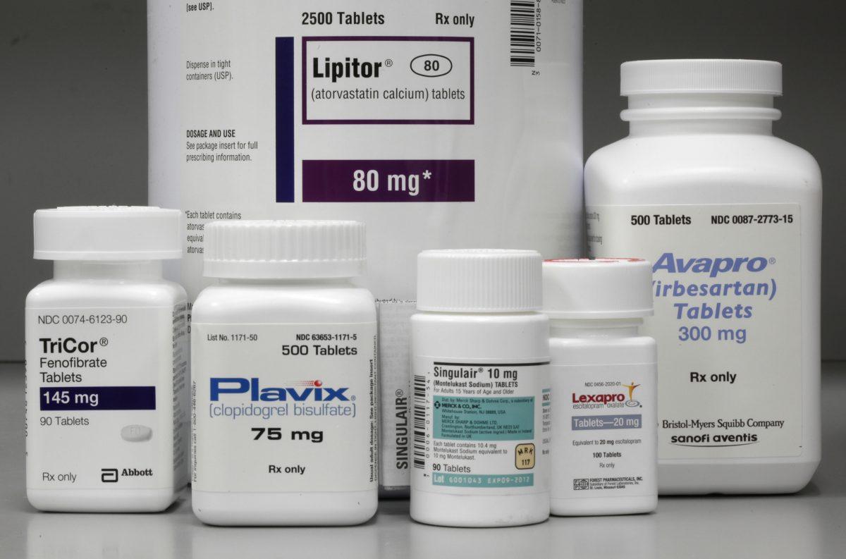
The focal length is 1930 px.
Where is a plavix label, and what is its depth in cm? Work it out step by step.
Pixel: (285, 407)
Endpoints: (192, 406), (375, 407)
Apparent size = √((375 - 192)² + (407 - 406)²) = 183 px
Real size ≈ 5.3 cm
Distance = focal length · real size / apparent size = 1930 · 5.3 / 183 = 55.9 cm
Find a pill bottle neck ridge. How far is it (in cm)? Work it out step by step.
Pixel: (699, 114)
Endpoints: (620, 114), (779, 113)
Apparent size = √((779 - 620)² + (114 - 113)²) = 159 px
Real size ≈ 5.1 cm
Distance = focal length · real size / apparent size = 1930 · 5.1 / 159 = 61.9 cm
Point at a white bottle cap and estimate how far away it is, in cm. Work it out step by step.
Pixel: (284, 249)
Endpoints: (203, 250), (364, 249)
Apparent size = √((364 - 203)² + (250 - 249)²) = 161 px
Real size ≈ 4.7 cm
Distance = focal length · real size / apparent size = 1930 · 4.7 / 161 = 56.3 cm
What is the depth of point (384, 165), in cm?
60.8
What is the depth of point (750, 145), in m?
0.613
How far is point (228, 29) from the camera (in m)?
0.616
